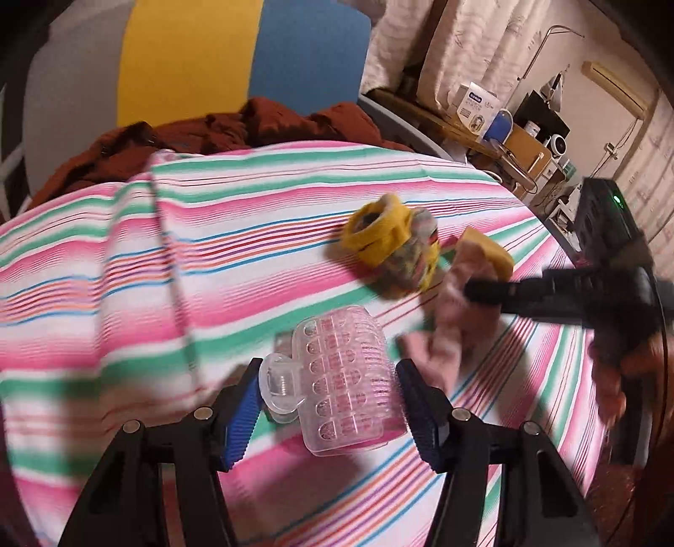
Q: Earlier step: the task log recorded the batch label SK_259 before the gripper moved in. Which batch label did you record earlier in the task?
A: The batch label recorded earlier was SK_259.
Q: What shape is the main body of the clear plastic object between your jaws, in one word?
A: Cylindrical
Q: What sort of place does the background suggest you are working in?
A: An indoor room with curtains
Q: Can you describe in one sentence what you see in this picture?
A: My black gripper jaws are around a clear, ridged plastic object above a striped cloth, with a few bundled fabrics beyond it and another black gripper held by a hand at the right.
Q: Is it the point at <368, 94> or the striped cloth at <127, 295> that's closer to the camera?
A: the striped cloth at <127, 295>
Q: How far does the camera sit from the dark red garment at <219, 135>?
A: 44.3cm
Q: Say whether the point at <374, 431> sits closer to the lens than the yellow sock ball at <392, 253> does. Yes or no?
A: yes
